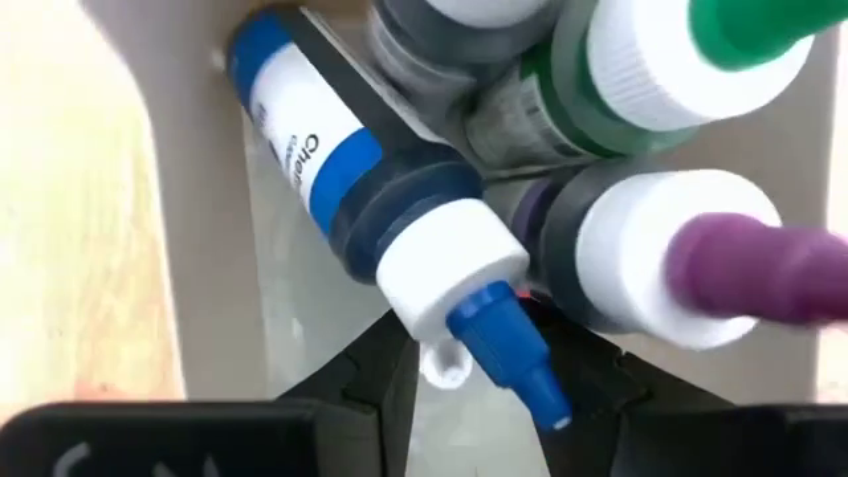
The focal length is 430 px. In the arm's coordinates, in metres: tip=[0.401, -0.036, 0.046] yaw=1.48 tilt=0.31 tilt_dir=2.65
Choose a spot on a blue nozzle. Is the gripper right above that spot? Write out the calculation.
Blue nozzle: at (501, 337)
Spot straight below the gripper: (467, 313)
Gap right in the image ≈ -0.001 m
Gap up in the image ≈ 0.004 m
Image right, in the arm's axes = (cos(yaw), sin(yaw)) = (cos(1.48), sin(1.48)) = (0.091, 0.996)
Image up, in the arm's axes = (-sin(yaw), cos(yaw)) = (-0.996, 0.091)
Move = gap right × image right + gap up × image up = -0.001 × (0.091, 0.996) + 0.004 × (-0.996, 0.091) = (-0.004, -0.001) m
Target = tip + move = (0.401, -0.036) + (-0.004, -0.001) = (0.397, -0.037) m
Distance to move = √((-0.004)² + (-0.001)²) = 0.004 m
Lined up (within 0.02 m)? 0.004 < 0.02, so yes
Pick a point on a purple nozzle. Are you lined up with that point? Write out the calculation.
Purple nozzle: at (689, 257)
Spot straight below the gripper: (467, 313)
Gap right in the image ≈ 0.022 m
Gap up in the image ≈ 0.019 m
Image right, in the arm's axes = (cos(yaw), sin(yaw)) = (cos(1.48), sin(1.48)) = (0.091, 0.996)
Image up, in the arm's axes = (-sin(yaw), cos(yaw)) = (-0.996, 0.091)
Move = gap right × image right + gap up × image up = 0.022 × (0.091, 0.996) + 0.019 × (-0.996, 0.091) = (-0.017, 0.024) m
Target = tip + move = (0.401, -0.036) + (-0.017, 0.024) = (0.384, -0.012) m
Distance to move = √((-0.017)² + 0.024²) = 0.029 m
Lined up (within 0.02 m)? 0.029 ≥ 0.02, so no
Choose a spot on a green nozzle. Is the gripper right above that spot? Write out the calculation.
Green nozzle: at (750, 24)
Spot straight below the gripper: (467, 313)
Gap right in the image ≈ 0.027 m
Gap up in the image ≈ 0.051 m
Image right, in the arm's axes = (cos(yaw), sin(yaw)) = (cos(1.48), sin(1.48)) = (0.091, 0.996)
Image up, in the arm's axes = (-sin(yaw), cos(yaw)) = (-0.996, 0.091)
Move = gap right × image right + gap up × image up = 0.027 × (0.091, 0.996) + 0.051 × (-0.996, 0.091) = (-0.048, 0.032) m
Target = tip + move = (0.401, -0.036) + (-0.048, 0.032) = (0.353, -0.004) m
Distance to move = √((-0.048)² + 0.032²) = 0.058 m
Lined up (within 0.02 m)? 0.058 ≥ 0.02, so no
